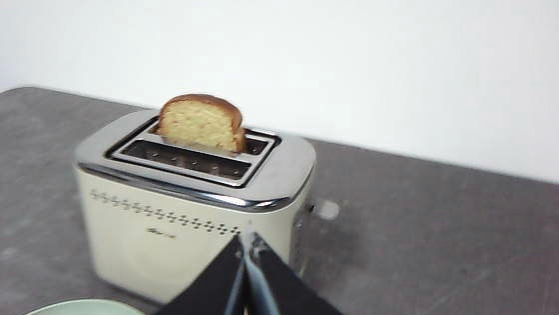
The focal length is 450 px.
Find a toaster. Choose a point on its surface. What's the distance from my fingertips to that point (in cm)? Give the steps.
Where the fingertips would meet: at (247, 245), depth ≈ 13.4 cm
Toaster: at (191, 221), depth ≈ 42.4 cm
Ahead = object depth - fingertip depth = 42.4 - 13.4 = 29.0 cm
Right of the fingertips ≈ -5.3 cm
Down from the fingertips ≈ 3.3 cm
Straight-line distance = √(ahead² + right² + down²) = √(29.0² + (-5.3)² + 3.3²) = 29.7 cm
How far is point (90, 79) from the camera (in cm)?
100.8
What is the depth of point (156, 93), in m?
0.965
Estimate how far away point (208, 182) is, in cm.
42.4
